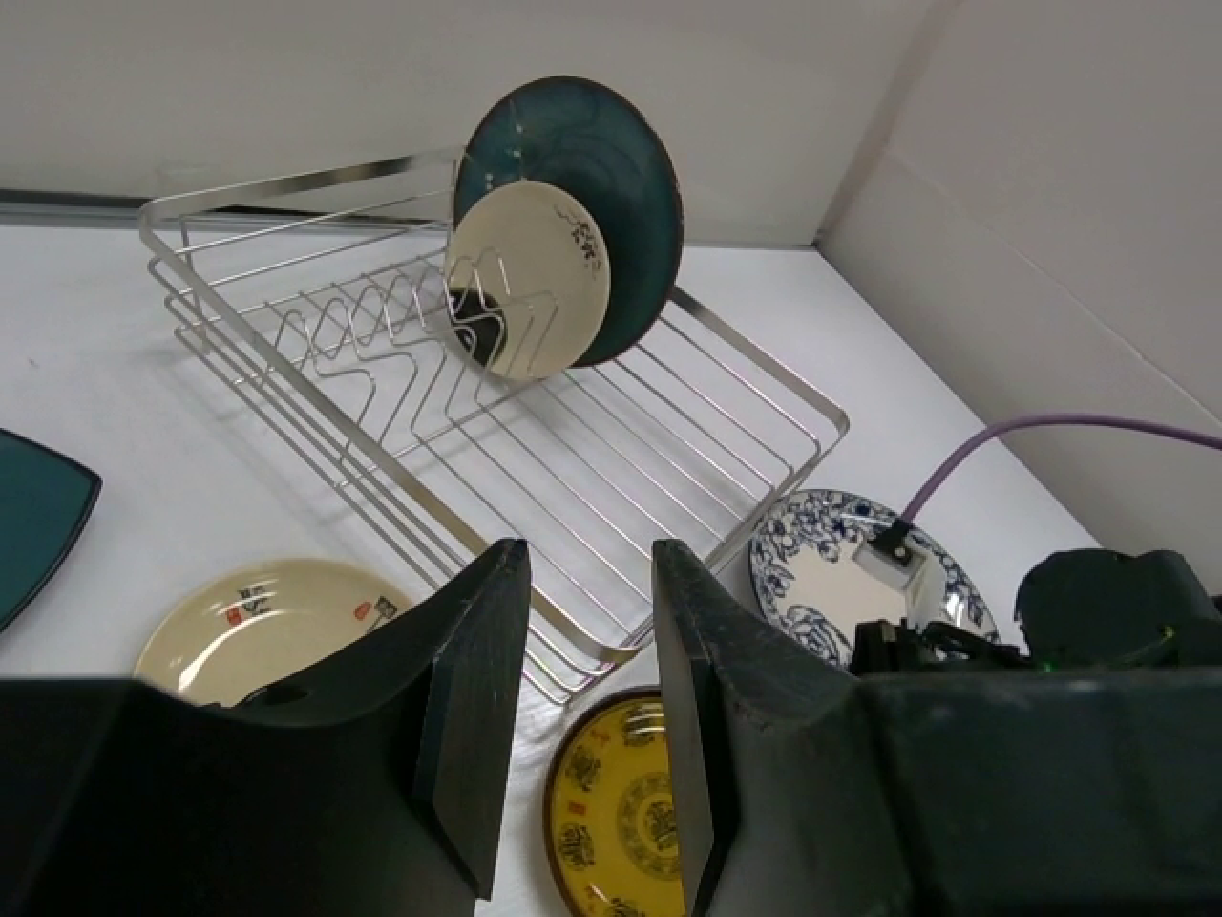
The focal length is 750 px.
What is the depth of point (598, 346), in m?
0.58
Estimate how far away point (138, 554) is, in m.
0.42
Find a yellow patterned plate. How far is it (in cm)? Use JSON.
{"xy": [608, 807], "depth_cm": 41.0}
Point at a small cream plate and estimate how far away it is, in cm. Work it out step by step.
Position in the image: (527, 262)
Endpoints: (510, 185), (548, 376)
Size in pixels = √((548 - 510)² + (376 - 185)²) = 195 px
Physical size ≈ 14.7 cm
Depth = focal length · physical size / size in pixels = 750 · 14.7 / 195 = 56.5 cm
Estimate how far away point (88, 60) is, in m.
0.53
